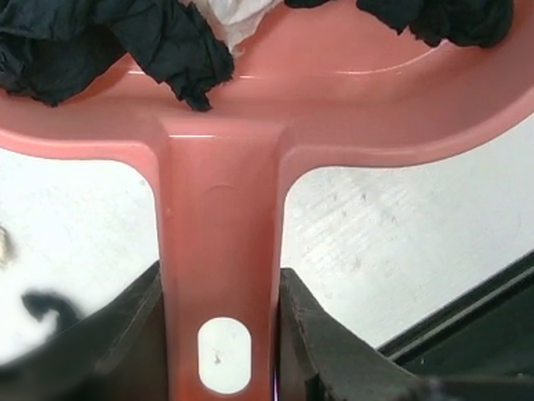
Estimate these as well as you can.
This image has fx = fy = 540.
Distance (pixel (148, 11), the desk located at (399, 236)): 0.333 m
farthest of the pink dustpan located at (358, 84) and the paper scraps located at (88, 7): The pink dustpan
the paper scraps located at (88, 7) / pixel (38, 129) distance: 0.026 m
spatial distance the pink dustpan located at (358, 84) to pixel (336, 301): 0.312 m
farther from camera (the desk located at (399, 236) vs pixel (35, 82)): The desk located at (399, 236)
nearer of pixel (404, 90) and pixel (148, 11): Pixel (148, 11)
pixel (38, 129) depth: 0.107 m
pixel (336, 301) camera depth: 0.420 m
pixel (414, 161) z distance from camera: 0.107 m
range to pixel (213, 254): 0.116 m
